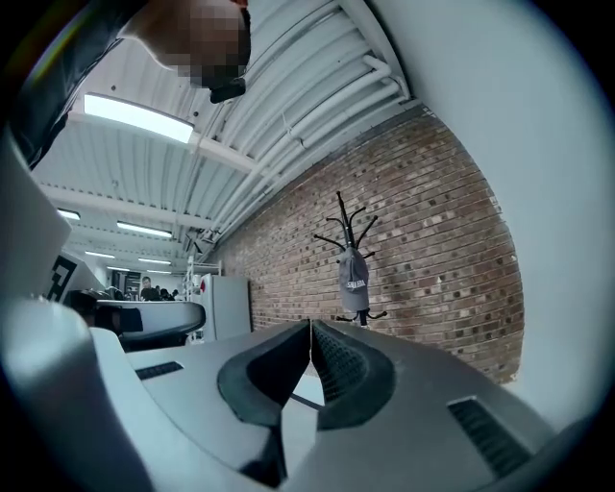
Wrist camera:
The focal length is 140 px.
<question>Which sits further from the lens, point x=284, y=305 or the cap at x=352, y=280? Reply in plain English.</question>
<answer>Looks like point x=284, y=305.</answer>
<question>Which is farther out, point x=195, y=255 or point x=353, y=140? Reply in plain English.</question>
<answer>I'd go with point x=195, y=255.</answer>
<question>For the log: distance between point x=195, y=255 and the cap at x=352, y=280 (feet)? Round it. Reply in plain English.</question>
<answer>Approximately 13 ft.</answer>
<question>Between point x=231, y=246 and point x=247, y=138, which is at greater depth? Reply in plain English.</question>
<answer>Point x=231, y=246.</answer>
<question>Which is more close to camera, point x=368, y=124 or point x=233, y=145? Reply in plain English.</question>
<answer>Point x=368, y=124 is closer.</answer>
